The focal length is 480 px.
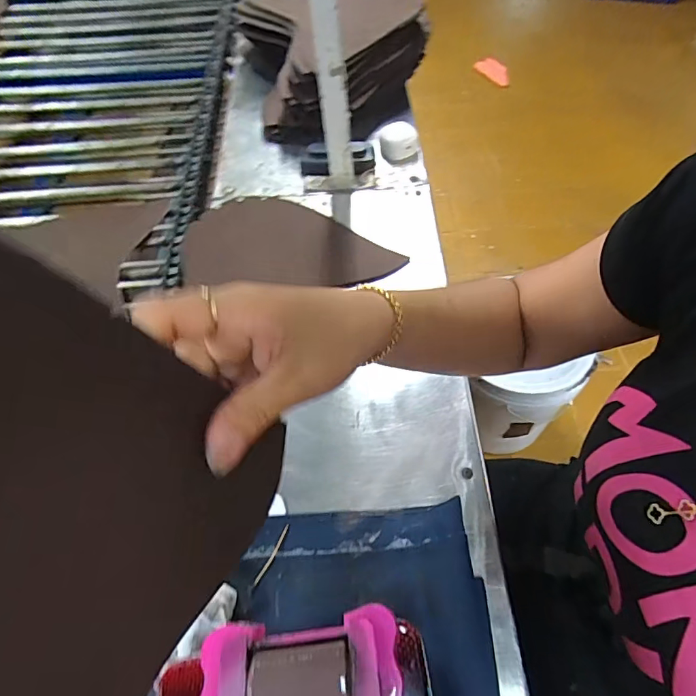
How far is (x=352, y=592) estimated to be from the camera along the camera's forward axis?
0.391 metres

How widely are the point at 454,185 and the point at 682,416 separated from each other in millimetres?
1675

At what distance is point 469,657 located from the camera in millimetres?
360

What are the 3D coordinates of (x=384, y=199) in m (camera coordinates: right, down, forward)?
(0.053, -0.205, 0.673)

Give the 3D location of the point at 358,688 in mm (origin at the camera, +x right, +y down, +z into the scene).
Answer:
(6, 181, 252)

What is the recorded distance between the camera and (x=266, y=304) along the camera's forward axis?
0.691 feet

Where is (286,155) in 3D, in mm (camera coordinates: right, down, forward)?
(-88, -284, 734)

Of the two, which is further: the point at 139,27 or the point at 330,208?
the point at 139,27

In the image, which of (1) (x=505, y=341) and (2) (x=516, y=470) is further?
(2) (x=516, y=470)

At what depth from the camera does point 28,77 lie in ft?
3.125

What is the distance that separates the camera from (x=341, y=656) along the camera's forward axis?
0.262m

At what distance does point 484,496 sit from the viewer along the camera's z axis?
0.432 metres

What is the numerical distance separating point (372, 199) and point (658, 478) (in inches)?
20.93

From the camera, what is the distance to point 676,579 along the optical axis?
219 mm

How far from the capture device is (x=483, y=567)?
396 mm

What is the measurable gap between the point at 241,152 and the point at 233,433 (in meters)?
0.642

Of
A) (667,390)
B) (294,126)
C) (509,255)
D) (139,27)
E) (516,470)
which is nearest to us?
(667,390)

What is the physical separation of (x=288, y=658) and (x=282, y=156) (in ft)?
2.158

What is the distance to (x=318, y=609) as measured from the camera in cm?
38.5

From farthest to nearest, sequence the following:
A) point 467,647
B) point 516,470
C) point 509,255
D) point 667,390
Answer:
point 509,255 > point 516,470 > point 467,647 > point 667,390

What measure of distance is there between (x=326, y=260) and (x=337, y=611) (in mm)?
417

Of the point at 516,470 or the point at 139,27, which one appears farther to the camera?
the point at 139,27

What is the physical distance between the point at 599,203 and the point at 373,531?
173.8 cm
